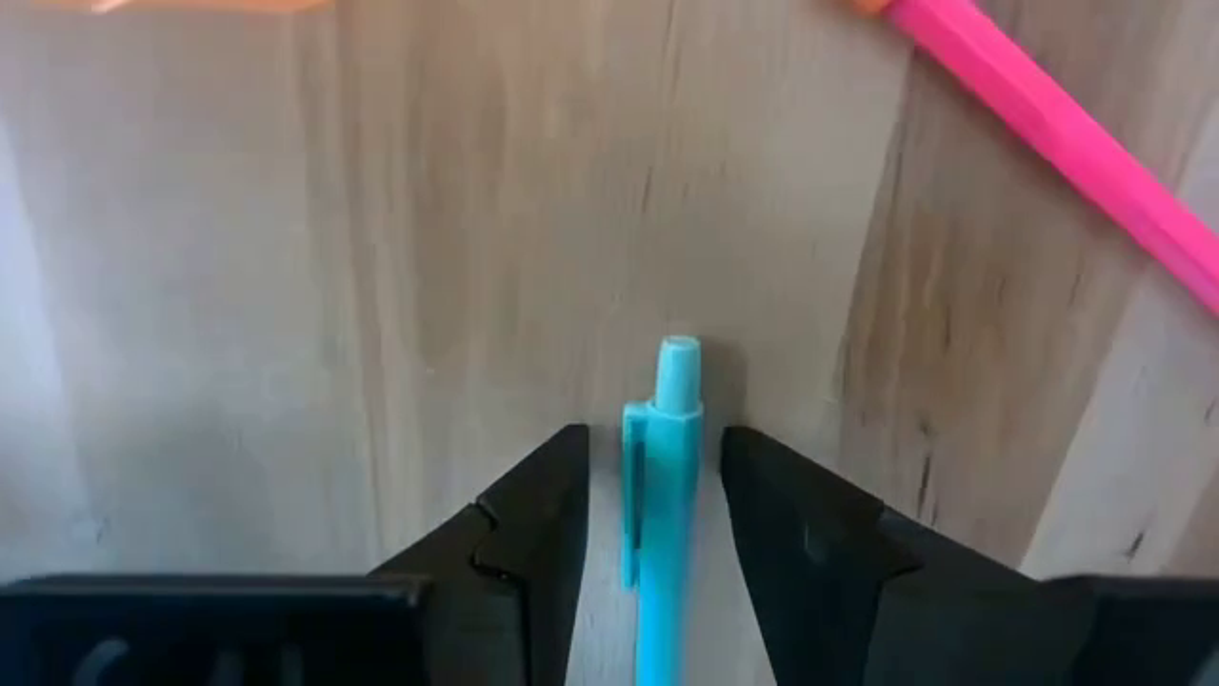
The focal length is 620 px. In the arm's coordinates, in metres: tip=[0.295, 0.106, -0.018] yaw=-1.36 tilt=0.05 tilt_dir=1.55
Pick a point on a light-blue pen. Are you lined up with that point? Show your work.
Light-blue pen: pixel (663, 500)
Where the gripper would land: (670, 455)
Gap right in the image ~ -0.002 m
Gap up in the image ~ -0.004 m
Image right, in the arm's axes = (cos(yaw), sin(yaw)) = (cos(-1.36), sin(-1.36)) = (0.209, -0.978)
Image up, in the arm's axes = (-sin(yaw), cos(yaw)) = (0.978, 0.209)
Move = gap right * image right + gap up * image up = -0.002 * (0.209, -0.978) + (-0.004) * (0.978, 0.209) = (-0.004, 0.001) m
Target = tip + move = (0.295, 0.106) + (-0.004, 0.001) = (0.291, 0.107) m
Distance to move = sqrt((-0.004)**2 + 0.001**2) = 0.004 m
Lined up (within 0.02 m)? 0.004 < 0.02, so yes
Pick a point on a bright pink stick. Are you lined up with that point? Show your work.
Bright pink stick: pixel (1058, 141)
Where the gripper would land: (670, 455)
Gap right in the image ~ 0.050 m
Gap up in the image ~ 0.053 m
Image right, in the arm's axes = (cos(yaw), sin(yaw)) = (cos(-1.36), sin(-1.36)) = (0.209, -0.978)
Image up, in the arm's axes = (-sin(yaw), cos(yaw)) = (0.978, 0.209)
Move = gap right * image right + gap up * image up = 0.050 * (0.209, -0.978) + 0.053 * (0.978, 0.209) = (0.062, -0.038) m
Target = tip + move = (0.295, 0.106) + (0.062, -0.038) = (0.357, 0.068) m
Distance to move = sqrt(0.062**2 + (-0.038)**2) = 0.073 m
Lined up (within 0.02 m)? 0.073 >= 0.02, so no
